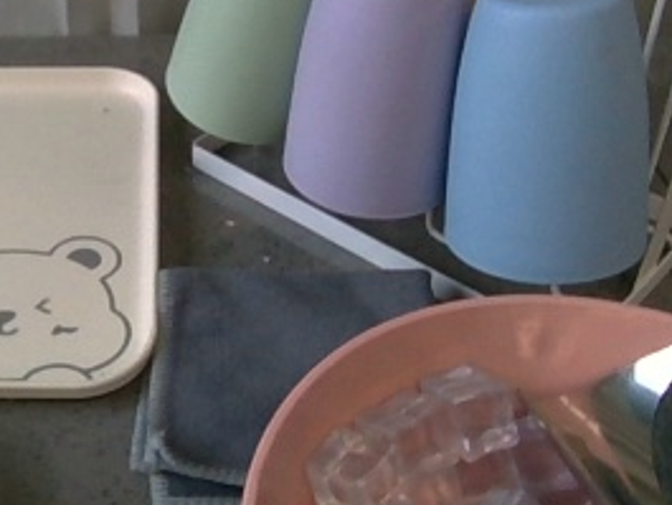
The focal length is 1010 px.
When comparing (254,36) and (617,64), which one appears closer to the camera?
(617,64)

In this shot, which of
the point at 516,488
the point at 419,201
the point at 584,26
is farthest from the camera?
the point at 419,201

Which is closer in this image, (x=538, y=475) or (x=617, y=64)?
(x=538, y=475)

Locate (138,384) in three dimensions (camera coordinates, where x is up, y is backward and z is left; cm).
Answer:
(-5.6, -42.3, 8.3)

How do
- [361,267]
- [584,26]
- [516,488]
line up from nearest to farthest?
[516,488] → [584,26] → [361,267]

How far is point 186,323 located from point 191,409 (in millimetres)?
51

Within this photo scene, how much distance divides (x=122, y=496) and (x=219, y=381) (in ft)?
0.206

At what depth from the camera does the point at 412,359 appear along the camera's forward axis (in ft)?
1.087

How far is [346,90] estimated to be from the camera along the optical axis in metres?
0.414

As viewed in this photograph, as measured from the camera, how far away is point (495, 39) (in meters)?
0.381

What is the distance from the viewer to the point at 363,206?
440mm

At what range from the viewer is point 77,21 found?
26.17 inches

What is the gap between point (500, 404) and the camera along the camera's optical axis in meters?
0.333

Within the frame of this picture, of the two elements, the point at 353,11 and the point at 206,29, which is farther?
the point at 206,29

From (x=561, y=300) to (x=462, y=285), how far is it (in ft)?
0.410

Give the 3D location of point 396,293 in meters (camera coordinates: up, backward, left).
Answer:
(-0.017, -0.461, -0.025)

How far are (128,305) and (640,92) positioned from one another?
23.1 cm

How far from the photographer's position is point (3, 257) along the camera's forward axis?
476mm

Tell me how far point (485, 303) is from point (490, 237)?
8.1 centimetres

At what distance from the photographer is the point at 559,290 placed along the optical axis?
429 millimetres

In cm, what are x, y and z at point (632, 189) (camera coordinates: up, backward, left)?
(2.5, -40.1, -10.9)

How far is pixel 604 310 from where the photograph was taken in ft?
1.114

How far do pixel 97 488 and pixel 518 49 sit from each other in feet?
0.734
